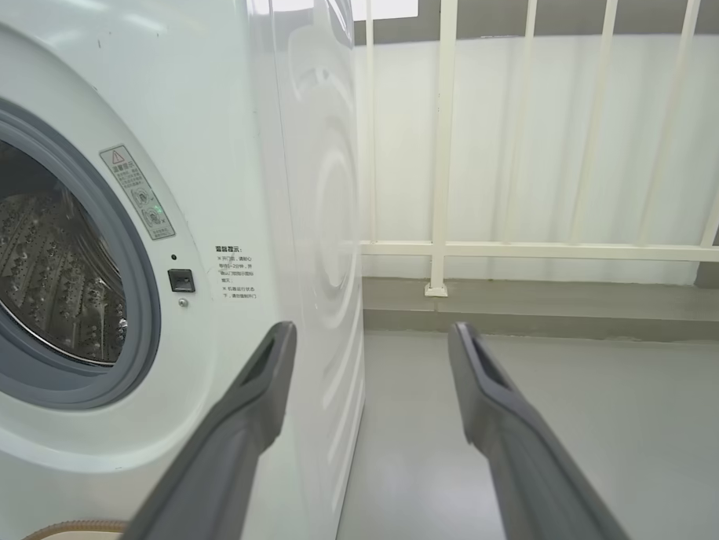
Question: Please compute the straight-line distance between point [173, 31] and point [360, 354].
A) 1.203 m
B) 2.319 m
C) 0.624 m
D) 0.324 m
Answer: C

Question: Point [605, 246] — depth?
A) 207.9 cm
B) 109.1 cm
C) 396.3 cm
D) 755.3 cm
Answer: B

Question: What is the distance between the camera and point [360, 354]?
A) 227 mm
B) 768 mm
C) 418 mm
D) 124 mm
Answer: B

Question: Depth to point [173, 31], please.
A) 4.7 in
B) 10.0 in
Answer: B

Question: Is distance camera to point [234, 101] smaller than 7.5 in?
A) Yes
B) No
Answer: B

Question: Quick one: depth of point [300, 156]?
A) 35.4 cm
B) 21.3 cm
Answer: A

